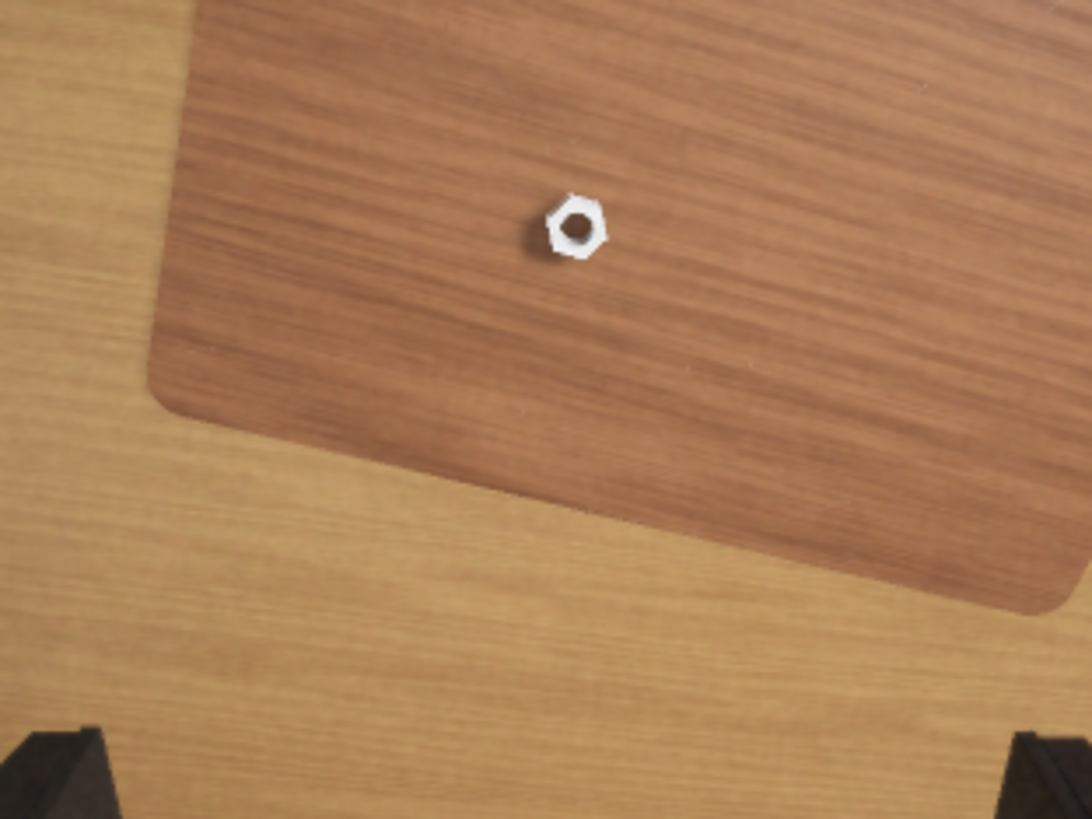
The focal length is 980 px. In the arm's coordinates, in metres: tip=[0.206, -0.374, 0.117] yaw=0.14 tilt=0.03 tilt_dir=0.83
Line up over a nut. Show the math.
Nut: pixel (575, 243)
Spot straight below the gripper: (538, 252)
Error right in the image ≈ 0.012 m
Error up in the image ≈ 0.004 m
Image right, in the arm's axes = (cos(yaw), sin(yaw)) = (cos(0.14), sin(0.14)) = (0.990, 0.140)
Image up, in the arm's axes = (-sin(yaw), cos(yaw)) = (-0.140, 0.990)
Move = error right × image right + error up × image up = 0.012 × (0.990, 0.140) + 0.004 × (-0.140, 0.990) = (0.011, 0.006) m
Target = tip + move = (0.206, -0.374) + (0.011, 0.006) = (0.217, -0.368) m
Length of the move = √(0.011² + 0.006²) = 0.013 m
Lined up to begin with (within 0.02 m)? 0.013 < 0.02, so yes
